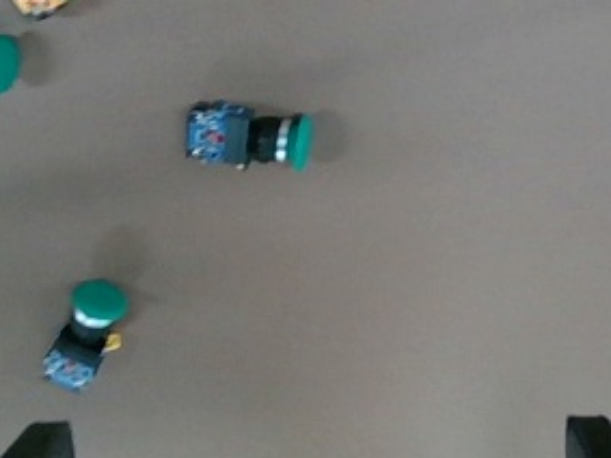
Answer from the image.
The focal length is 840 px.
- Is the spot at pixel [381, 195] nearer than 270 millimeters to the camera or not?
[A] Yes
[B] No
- B
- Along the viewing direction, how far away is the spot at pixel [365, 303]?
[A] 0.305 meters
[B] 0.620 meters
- B
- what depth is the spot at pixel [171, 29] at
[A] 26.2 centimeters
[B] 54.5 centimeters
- B
